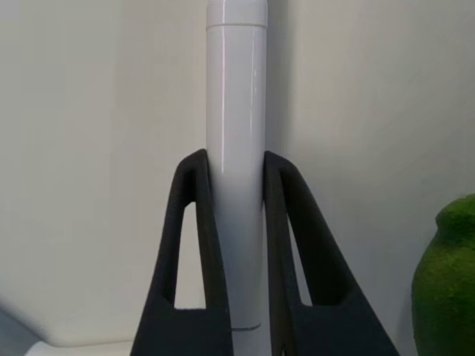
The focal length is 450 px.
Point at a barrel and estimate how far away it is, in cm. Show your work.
Position in the image: (236, 140)
Edge pixels: (208, 155), (263, 155)
Size in the image = 263 - 208 = 55 px
Physical size ≈ 1.5 cm
Distance from the camera = focal length · physical size / size in the image = 450 · 1.5 / 55 = 12.3 cm
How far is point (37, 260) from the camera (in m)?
0.201
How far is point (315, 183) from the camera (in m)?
0.147
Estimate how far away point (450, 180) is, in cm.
13.2
